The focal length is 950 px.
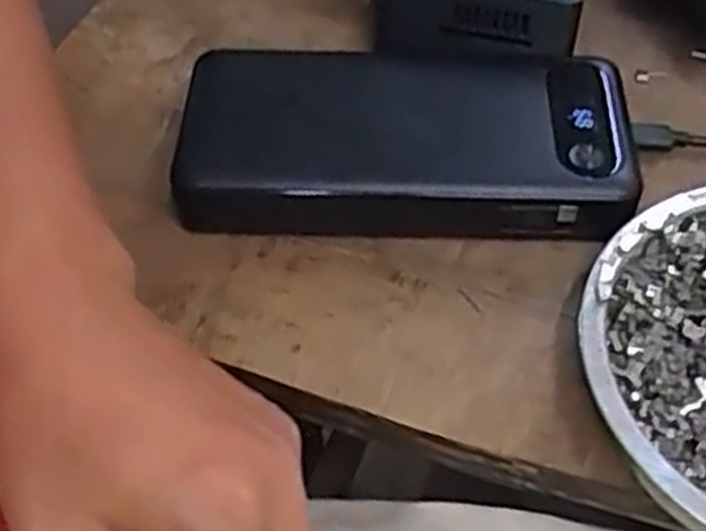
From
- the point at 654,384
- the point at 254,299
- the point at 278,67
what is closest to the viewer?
the point at 654,384

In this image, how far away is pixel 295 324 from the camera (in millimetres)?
304

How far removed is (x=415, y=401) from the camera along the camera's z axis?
0.934 ft

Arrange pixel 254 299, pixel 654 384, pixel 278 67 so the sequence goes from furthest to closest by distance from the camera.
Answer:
pixel 278 67
pixel 254 299
pixel 654 384

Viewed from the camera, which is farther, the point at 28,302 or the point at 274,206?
the point at 274,206

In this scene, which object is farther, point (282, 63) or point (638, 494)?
point (282, 63)

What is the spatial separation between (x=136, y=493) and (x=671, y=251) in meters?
0.175

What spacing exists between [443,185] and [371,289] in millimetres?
41

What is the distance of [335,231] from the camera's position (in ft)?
1.062

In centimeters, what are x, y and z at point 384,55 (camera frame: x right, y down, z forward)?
(1.2, -7.9, 35.6)

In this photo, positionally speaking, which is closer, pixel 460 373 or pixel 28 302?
pixel 28 302

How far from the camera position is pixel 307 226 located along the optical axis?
0.321 metres

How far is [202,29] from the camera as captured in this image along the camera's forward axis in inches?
15.73

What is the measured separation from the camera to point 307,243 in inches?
12.82

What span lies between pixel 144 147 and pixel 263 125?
2.20 inches

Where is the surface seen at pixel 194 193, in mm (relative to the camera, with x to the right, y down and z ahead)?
(-53, -24, 319)

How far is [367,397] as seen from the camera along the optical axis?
287 mm

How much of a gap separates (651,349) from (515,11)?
0.451 ft

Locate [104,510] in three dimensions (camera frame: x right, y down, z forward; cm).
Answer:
(-5.7, 5.6, 21.9)

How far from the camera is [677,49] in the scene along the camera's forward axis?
0.386m

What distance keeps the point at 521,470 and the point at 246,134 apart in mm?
143

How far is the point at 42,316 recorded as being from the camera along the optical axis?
23.8 centimetres

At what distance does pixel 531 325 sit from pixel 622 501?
0.060m
